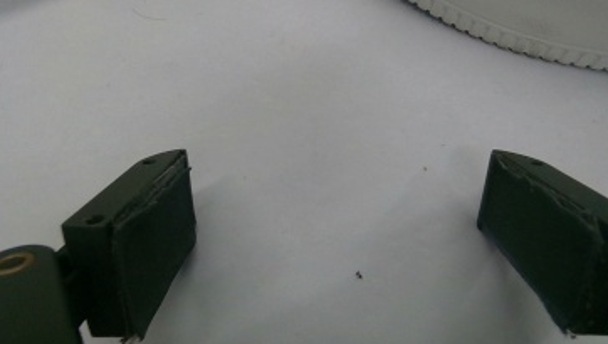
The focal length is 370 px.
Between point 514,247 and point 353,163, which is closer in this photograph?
point 514,247

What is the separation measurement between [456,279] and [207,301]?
6.7 centimetres

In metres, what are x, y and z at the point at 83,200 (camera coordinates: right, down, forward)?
(-0.065, 0.008, 0.108)

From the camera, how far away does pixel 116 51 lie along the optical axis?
133 millimetres

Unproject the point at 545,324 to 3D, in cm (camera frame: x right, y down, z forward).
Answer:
(6.3, 4.0, 9.2)

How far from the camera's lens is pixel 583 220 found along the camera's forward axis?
5.9cm

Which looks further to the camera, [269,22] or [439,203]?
[269,22]

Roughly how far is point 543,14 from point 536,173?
0.08 m

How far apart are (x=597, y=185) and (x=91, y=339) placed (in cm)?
14.6

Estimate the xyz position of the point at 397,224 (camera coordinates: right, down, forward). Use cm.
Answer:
(2.7, 1.5, 10.4)

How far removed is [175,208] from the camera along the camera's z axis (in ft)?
0.27

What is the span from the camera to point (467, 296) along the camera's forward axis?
95 millimetres

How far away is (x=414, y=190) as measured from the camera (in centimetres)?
10.8

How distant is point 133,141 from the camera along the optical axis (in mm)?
116

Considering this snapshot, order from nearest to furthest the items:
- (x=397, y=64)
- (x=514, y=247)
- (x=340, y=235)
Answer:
1. (x=514, y=247)
2. (x=340, y=235)
3. (x=397, y=64)

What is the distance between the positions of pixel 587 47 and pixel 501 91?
1.37 inches

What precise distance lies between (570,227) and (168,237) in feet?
0.25

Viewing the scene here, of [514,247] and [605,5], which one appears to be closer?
[514,247]

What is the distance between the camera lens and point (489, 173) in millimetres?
86

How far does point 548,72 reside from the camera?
0.13 metres

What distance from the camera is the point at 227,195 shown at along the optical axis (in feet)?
0.35

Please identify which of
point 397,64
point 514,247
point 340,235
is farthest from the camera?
point 397,64

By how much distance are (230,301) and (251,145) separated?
4.7 centimetres
